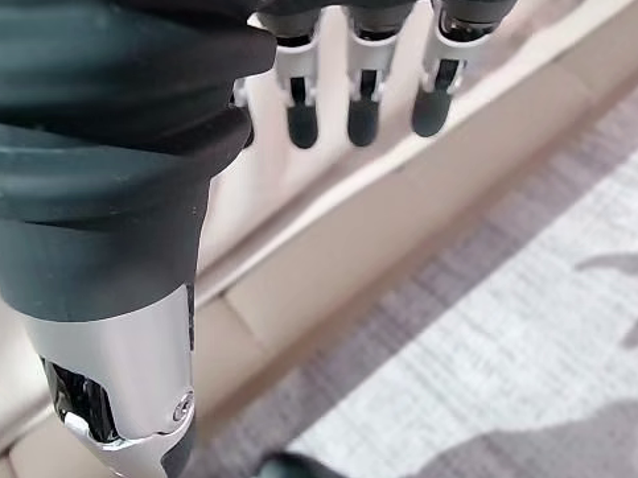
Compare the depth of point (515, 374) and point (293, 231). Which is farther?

point (515, 374)

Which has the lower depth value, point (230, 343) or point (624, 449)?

point (230, 343)

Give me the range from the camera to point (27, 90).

4.5 cm

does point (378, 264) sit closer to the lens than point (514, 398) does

yes

